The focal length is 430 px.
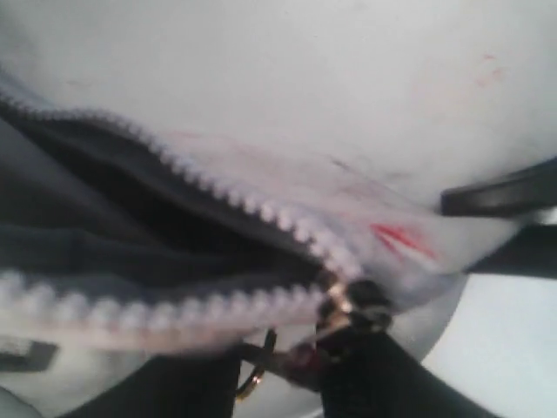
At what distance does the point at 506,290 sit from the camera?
1.074 feet

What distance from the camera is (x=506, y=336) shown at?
32.0cm

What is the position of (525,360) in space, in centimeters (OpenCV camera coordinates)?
(18.6, 12.8, 32.5)

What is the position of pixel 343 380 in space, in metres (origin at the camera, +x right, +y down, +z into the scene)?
(0.011, 0.032, 0.072)

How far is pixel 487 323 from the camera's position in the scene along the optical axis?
1.034ft

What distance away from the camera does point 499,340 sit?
317 mm

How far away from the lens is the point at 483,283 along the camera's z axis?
1.055ft

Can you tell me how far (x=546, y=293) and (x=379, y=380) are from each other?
1.128 ft

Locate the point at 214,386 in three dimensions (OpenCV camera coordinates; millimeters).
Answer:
(-10, 31, 67)

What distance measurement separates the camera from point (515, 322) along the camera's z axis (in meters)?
0.325

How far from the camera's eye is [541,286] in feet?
1.123

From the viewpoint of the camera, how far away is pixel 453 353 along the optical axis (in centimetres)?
30.5

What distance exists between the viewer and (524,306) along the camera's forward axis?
0.331m
